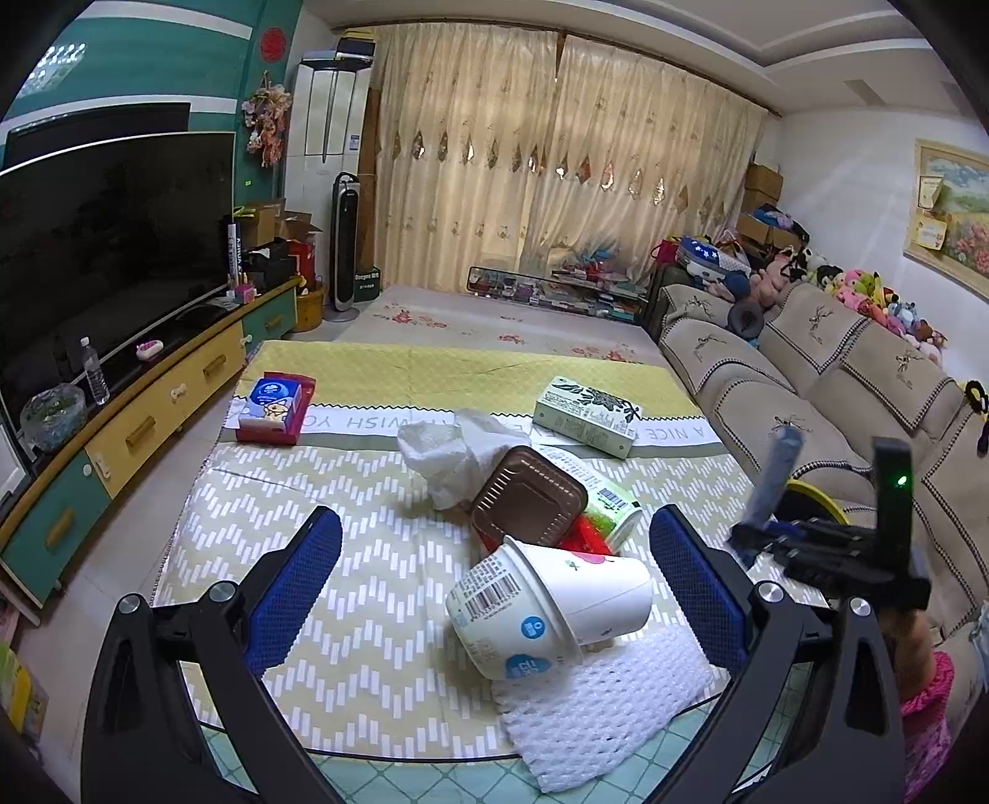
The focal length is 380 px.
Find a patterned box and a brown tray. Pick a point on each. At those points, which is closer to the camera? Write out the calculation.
Patterned box: at (587, 415), depth: about 41.3 cm
Brown tray: at (528, 498), depth: about 24.3 cm
Compare the depths: 24.3 < 41.3
Closer to the camera: brown tray
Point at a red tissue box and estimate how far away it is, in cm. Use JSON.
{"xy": [271, 406], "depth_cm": 34.0}
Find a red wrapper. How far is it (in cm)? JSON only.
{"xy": [583, 538], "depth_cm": 25.9}
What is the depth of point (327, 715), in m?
0.156
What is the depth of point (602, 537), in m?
0.259
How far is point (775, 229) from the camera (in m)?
1.788
